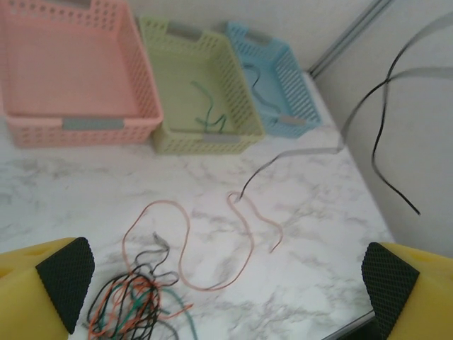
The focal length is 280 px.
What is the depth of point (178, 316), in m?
0.393
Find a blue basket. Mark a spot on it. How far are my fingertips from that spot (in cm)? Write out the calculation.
Where the fingertips would meet: pixel (228, 255), depth ≈ 9.5 cm
Blue basket: pixel (282, 98), depth ≈ 78.3 cm
Ahead = object depth − fingertip depth = 78.3 − 9.5 = 68.8 cm
Right of the fingertips ≈ 16.0 cm
Down from the fingertips ≈ -23.0 cm
Total distance = √(ahead² + right² + down²) = √(68.8² + 16.0² + (-23.0)²) = 74.3 cm
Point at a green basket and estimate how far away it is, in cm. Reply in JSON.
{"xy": [199, 76], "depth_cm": 66.0}
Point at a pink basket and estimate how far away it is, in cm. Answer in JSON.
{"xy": [79, 86], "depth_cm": 48.8}
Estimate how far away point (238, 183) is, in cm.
56.5
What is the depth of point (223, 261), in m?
0.467
